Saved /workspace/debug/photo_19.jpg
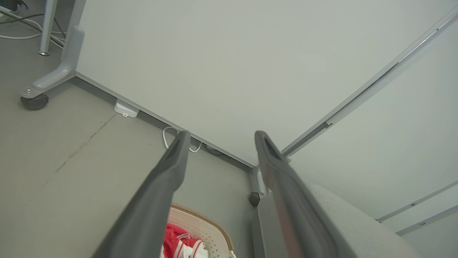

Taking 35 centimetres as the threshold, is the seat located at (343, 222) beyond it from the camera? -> Yes
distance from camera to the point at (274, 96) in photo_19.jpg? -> About 72.0 centimetres
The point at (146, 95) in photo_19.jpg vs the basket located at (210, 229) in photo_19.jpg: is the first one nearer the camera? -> No
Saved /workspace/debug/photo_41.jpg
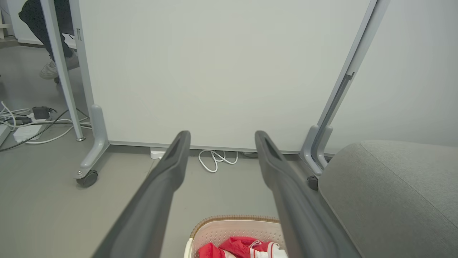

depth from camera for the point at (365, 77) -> About 74.1 centimetres
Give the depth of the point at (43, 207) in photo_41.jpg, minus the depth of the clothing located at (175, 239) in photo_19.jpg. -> 10.2 centimetres
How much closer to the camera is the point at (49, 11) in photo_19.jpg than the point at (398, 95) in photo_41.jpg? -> 19.1 centimetres
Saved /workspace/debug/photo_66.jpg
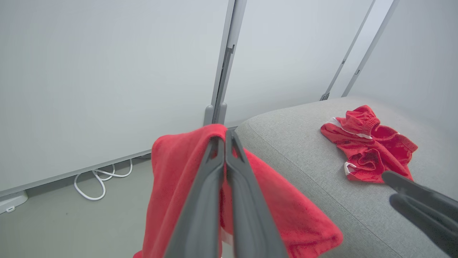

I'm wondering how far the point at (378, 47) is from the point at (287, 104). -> About 72.8 centimetres
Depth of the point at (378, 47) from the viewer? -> About 114.6 centimetres
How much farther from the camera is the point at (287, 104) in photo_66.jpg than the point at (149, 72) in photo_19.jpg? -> 57.1 centimetres
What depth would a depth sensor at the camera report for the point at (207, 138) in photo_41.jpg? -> About 79.9 centimetres
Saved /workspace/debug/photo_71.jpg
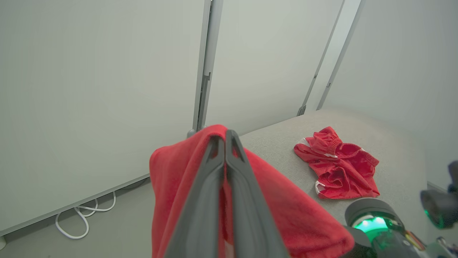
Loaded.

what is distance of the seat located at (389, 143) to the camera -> About 73.9 centimetres
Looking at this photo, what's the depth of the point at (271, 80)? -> About 105.8 centimetres
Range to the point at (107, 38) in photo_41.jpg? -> About 55.8 centimetres
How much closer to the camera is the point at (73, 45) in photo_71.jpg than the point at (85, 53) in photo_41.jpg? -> 16.3 centimetres
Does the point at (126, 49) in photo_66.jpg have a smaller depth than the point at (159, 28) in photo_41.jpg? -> Yes
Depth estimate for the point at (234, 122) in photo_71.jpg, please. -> About 101.7 centimetres
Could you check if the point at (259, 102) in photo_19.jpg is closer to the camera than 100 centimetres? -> Yes
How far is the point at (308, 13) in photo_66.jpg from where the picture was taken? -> About 82.4 centimetres
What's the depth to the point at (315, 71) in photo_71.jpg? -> About 139.7 centimetres
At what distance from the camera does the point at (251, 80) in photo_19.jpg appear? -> About 67.8 centimetres
